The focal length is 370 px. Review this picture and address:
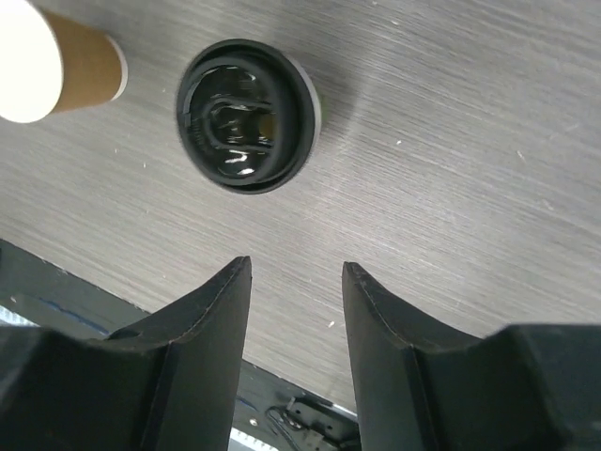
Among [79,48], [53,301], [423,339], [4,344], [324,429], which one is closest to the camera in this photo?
[4,344]

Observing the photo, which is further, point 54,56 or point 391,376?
point 54,56

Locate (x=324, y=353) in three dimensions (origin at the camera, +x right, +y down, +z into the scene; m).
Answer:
(0.024, 0.139, 0.398)

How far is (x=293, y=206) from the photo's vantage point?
0.35m

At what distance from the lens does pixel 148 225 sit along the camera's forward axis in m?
0.40

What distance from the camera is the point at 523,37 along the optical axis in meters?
0.27

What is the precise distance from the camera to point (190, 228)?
0.39 m

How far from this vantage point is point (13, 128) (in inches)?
15.57

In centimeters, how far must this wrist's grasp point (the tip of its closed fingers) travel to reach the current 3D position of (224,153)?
10.1

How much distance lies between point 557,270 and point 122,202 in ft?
1.40

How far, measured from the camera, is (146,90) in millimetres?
347

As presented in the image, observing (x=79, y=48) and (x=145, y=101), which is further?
(x=145, y=101)

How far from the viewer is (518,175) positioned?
0.30m

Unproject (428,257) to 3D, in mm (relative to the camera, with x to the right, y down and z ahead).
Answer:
(116, 30, 337)

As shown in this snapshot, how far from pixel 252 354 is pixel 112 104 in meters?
0.30

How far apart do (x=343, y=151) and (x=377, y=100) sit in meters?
0.05

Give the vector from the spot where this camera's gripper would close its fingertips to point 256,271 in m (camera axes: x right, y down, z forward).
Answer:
(-0.044, 0.030, 0.234)

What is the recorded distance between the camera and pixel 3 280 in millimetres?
473

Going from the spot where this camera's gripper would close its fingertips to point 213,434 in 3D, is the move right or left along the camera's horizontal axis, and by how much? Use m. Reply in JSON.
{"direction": "left", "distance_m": 0.019}

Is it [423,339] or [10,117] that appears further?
[10,117]

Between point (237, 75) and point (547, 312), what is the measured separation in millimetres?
329

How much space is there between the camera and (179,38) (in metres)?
0.32

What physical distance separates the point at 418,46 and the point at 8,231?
501 mm

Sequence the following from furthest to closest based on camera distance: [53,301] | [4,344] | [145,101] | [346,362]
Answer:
[53,301]
[346,362]
[145,101]
[4,344]

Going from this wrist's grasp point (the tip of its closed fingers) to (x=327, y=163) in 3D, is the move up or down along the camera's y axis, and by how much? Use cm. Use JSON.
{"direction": "up", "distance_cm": 7.4}

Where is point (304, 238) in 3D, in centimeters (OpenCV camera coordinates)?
(0.3, 1.3, 35.9)

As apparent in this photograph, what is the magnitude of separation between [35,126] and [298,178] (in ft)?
0.96
